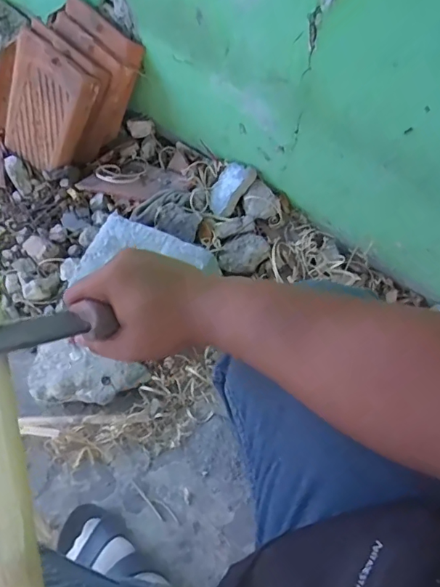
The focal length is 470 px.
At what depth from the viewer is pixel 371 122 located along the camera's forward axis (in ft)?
2.11

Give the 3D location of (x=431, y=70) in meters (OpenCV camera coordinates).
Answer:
(0.230, -0.242, 0.510)

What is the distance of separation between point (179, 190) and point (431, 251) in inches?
18.47

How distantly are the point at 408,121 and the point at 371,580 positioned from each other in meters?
0.53

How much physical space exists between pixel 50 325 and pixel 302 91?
529 millimetres

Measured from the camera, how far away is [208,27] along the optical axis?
2.302 ft

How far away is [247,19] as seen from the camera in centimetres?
64.7

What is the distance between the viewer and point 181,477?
745 millimetres

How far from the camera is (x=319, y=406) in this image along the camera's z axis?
0.33 meters

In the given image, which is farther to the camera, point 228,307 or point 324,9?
point 324,9

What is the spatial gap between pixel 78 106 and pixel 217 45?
29.7 cm

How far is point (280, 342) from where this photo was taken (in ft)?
1.07

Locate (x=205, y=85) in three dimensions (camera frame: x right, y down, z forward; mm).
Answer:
(-24, -356, 804)

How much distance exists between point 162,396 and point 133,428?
0.229 feet

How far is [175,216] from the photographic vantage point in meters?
0.88

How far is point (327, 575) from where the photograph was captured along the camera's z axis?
27.7 centimetres

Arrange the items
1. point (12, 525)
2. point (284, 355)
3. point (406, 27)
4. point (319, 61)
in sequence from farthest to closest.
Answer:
point (319, 61) > point (406, 27) > point (284, 355) > point (12, 525)

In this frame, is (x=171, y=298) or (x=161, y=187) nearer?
(x=171, y=298)

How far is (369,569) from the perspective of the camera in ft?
0.88

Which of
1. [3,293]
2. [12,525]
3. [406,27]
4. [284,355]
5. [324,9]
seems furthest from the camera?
[3,293]

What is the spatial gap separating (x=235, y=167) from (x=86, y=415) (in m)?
0.52

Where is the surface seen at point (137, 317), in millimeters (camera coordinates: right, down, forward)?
(-62, 18, 352)

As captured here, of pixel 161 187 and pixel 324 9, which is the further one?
pixel 161 187
